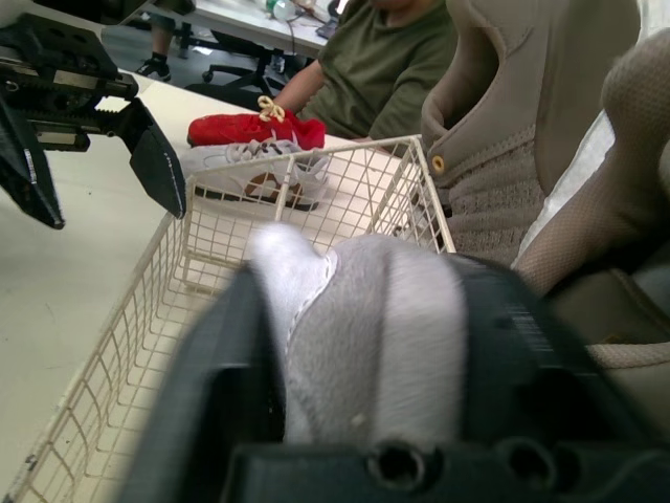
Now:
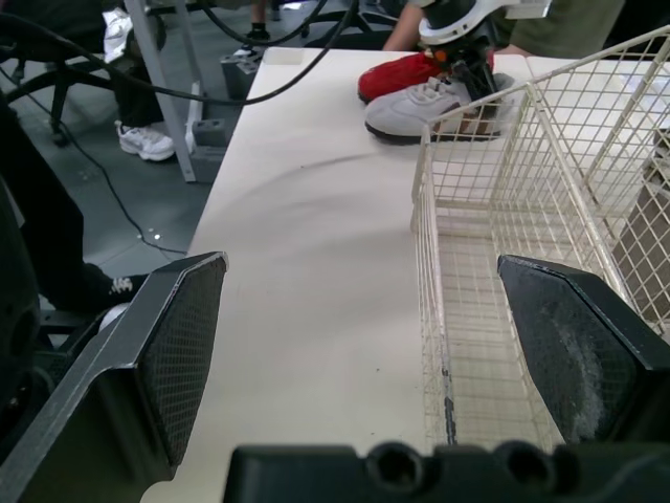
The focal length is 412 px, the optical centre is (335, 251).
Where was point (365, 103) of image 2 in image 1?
[190, 148]
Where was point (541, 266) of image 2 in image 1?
on the gripper
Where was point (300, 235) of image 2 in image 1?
[49, 262]
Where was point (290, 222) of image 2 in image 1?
[43, 246]
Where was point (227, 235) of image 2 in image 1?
out of view
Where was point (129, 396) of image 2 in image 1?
on the gripper
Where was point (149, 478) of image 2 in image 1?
on the gripper
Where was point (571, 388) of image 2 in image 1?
on the gripper
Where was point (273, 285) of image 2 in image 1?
out of view
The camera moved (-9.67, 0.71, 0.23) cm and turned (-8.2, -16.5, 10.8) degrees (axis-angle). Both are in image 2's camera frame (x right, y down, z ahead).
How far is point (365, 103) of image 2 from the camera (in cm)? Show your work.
Same point in image 1: (190, 148)
Lens distortion: small
Without the rotation = (190, 148) rotated by (8.2, 16.5, -10.8) degrees = (289, 109)
Parallax in x = 289 − 365 = -76 px
Pixels from centre = 289 − 335 = -46 px
Depth = (focal length × move right − pixels from centre × move ahead) ÷ parallax = (412 × (-9.67) − (-46) × 0.23) ÷ (-76) = (-3984.04 − (-10.58)) ÷ (-76) = -3973.46 ÷ (-76) = 52.3 cm
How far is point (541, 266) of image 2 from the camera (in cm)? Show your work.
Same point in image 1: it moves with the camera, so can't triangulate
Estimated depth ≈ 8.4 cm
